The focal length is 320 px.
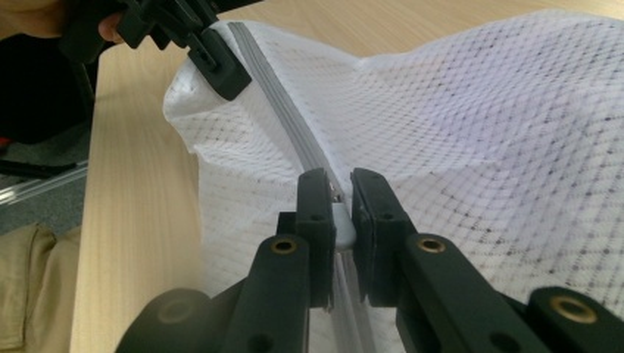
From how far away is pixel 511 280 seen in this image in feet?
0.527

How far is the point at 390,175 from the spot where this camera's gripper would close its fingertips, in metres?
0.090

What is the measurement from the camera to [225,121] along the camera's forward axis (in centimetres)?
18.3

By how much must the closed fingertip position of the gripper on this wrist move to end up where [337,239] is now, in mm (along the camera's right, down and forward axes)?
(-2, 11, -25)

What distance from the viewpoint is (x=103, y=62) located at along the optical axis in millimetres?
396

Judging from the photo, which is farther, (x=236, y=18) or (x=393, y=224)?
(x=236, y=18)

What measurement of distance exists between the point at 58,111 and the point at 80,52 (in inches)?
41.80

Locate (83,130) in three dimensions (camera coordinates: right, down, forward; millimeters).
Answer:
(-1005, -202, 1398)

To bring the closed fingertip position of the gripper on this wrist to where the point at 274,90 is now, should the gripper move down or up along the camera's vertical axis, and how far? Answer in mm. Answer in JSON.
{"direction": "up", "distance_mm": 50}

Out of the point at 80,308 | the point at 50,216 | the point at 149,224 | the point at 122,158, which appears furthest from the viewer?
the point at 50,216

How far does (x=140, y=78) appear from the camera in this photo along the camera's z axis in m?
0.360

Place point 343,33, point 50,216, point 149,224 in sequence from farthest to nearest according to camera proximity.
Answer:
point 50,216 > point 343,33 > point 149,224

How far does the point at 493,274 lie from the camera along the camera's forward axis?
16.4 cm

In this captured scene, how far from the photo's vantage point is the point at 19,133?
1.004 m

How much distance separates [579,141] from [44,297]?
0.401 m

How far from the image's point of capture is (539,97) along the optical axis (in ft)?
0.610

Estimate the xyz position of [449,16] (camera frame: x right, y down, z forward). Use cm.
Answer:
(15.6, -18.0, 36.0)

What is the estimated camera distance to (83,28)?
199 mm

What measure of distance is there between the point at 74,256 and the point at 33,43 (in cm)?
88.9

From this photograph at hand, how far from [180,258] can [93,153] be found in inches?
6.08

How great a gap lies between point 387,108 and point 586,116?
0.116 m

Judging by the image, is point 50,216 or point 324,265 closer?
point 324,265

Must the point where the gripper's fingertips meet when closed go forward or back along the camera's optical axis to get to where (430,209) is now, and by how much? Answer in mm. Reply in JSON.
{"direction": "forward", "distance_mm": 69}

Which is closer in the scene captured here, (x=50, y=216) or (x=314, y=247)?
(x=314, y=247)

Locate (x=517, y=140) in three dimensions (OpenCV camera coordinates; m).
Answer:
(0.120, -0.021, 0.186)

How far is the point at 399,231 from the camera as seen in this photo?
7.4cm

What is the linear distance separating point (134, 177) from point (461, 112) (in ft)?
0.839
